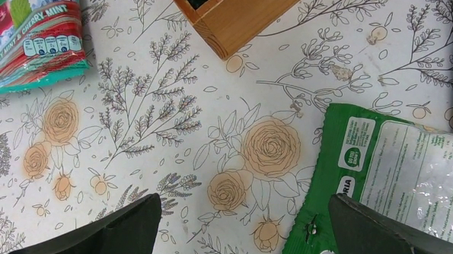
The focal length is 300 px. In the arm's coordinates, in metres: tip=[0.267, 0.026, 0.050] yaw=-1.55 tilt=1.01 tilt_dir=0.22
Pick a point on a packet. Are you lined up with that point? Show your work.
Packet: pixel (41, 49)
Going straight down, the gripper lands at: (267, 200)
Error right in the image ~ -0.166 m
Error up in the image ~ 0.114 m
Image right, in the arm's axes = (cos(yaw), sin(yaw)) = (cos(-1.55), sin(-1.55)) = (0.021, -1.000)
Image up, in the arm's axes = (-sin(yaw), cos(yaw)) = (1.000, 0.021)
Move = error right * image right + error up * image up = -0.166 * (0.021, -1.000) + 0.114 * (1.000, 0.021) = (0.111, 0.168) m
New position = tip + move = (0.267, 0.026) + (0.111, 0.168) = (0.378, 0.194) m
Distance to move = sqrt(0.111**2 + 0.168**2) = 0.201 m
Lined up (within 0.02 m)? 0.201 >= 0.02, so no
